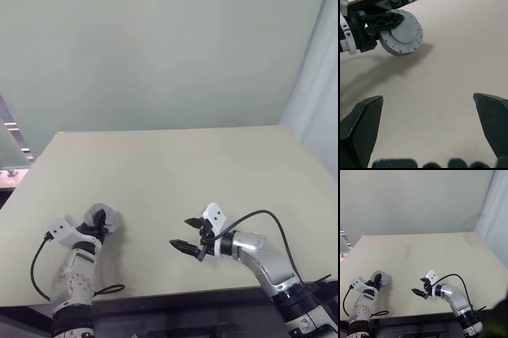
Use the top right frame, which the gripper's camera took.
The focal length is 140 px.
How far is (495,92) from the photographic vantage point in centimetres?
20.6

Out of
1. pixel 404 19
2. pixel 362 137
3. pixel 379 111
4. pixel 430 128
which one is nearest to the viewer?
pixel 362 137

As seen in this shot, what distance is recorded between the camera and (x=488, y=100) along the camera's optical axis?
8.8 cm

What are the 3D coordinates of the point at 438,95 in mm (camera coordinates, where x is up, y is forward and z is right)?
(-18, 215, 22)

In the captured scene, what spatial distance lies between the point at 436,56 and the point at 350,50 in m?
0.159

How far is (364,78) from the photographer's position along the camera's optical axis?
0.878 ft

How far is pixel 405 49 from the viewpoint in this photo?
247 millimetres

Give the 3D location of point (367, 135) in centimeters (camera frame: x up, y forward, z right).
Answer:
(-2.7, 7.1, -3.0)

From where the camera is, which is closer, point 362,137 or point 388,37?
point 362,137

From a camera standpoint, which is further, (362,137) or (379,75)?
(379,75)

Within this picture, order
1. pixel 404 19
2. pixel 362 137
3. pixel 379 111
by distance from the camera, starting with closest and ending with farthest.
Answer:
pixel 362 137
pixel 379 111
pixel 404 19

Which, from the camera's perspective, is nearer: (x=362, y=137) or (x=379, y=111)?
(x=362, y=137)

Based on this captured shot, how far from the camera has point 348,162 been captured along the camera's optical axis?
5.8 cm

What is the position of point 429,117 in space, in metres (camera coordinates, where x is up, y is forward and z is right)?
(-0.047, 0.192, 0.008)

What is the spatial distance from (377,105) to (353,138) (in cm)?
3.3

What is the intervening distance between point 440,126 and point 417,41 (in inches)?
6.39

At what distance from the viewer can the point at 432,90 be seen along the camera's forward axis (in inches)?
8.81

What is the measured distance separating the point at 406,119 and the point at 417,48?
136 mm

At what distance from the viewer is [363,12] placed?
0.208m

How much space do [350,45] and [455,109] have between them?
0.592 ft

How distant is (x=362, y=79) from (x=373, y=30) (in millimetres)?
105

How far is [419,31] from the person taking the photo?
0.878ft

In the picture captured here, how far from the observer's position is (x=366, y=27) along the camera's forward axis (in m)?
0.207
